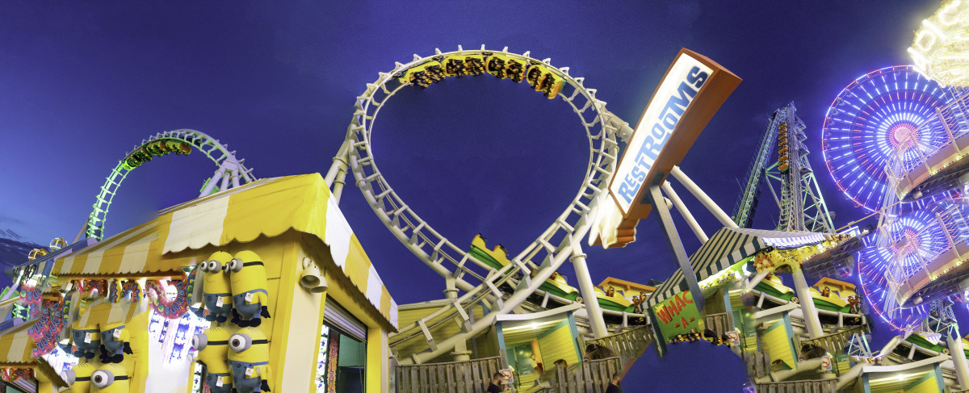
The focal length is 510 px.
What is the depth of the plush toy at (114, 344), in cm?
452.7
